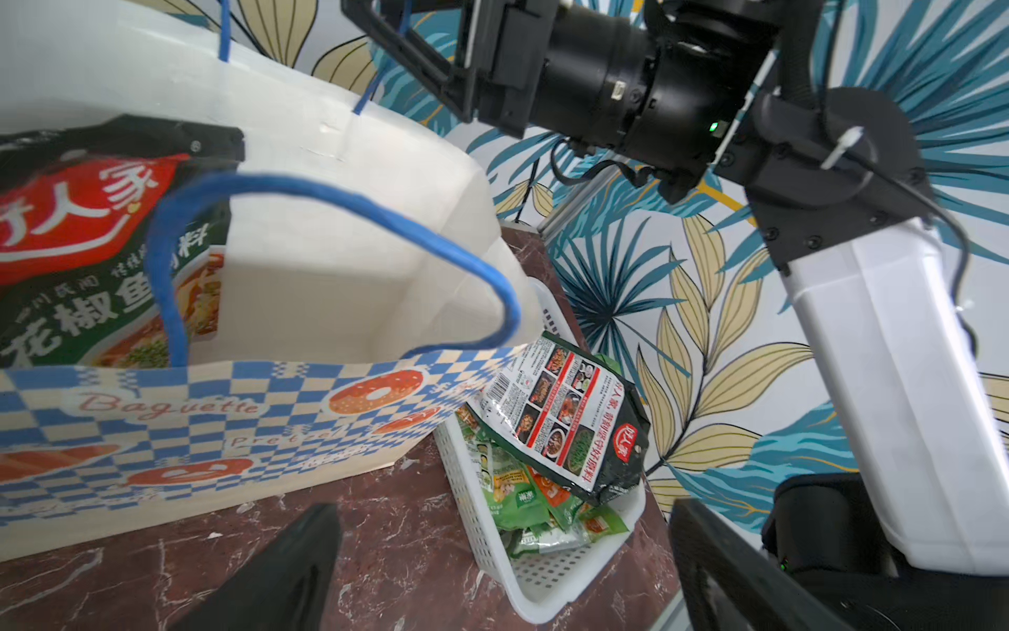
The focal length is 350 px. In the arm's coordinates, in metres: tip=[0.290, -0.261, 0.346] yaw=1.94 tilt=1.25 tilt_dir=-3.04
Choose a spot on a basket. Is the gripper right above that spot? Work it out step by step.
Basket: pixel (544, 581)
Where the gripper would land: (261, 590)
Error right in the image ≈ 0.235 m
Error up in the image ≈ 0.011 m
Image right, in the arm's axes = (cos(yaw), sin(yaw)) = (cos(1.94), sin(1.94)) = (-0.361, 0.933)
Image up, in the arm's axes = (-sin(yaw), cos(yaw)) = (-0.933, -0.361)
Move = error right × image right + error up × image up = 0.235 × (-0.361, 0.933) + 0.011 × (-0.933, -0.361) = (-0.095, 0.215) m
Goal = tip + move = (0.290, -0.261) + (-0.095, 0.215) = (0.195, -0.046) m
Distance to move = √((-0.095)² + 0.215²) = 0.235 m
Lined up (within 0.02 m)? 0.235 ≥ 0.02, so no
